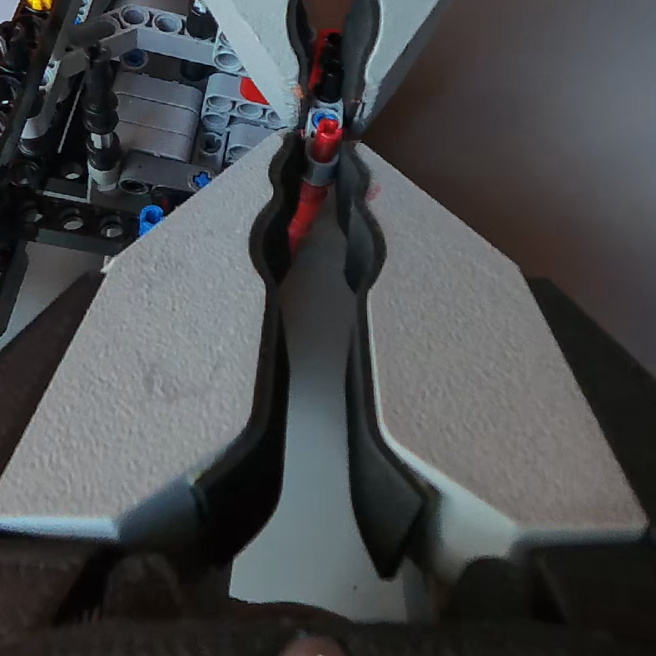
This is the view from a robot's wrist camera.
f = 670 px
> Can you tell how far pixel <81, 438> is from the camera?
From where the picture was taken, pixel <81, 438> is about 3.0 in away.
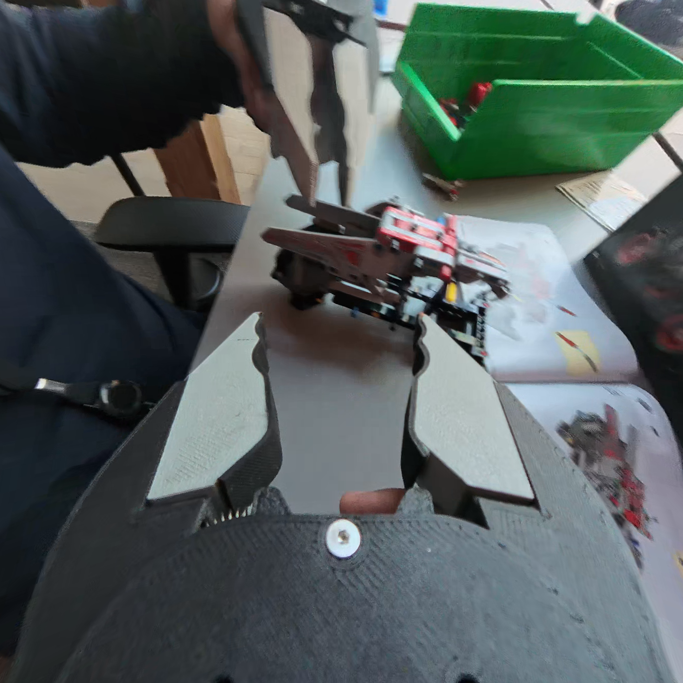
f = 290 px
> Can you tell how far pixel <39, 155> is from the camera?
From where the picture was taken, pixel <39, 155> is about 10.9 in away.
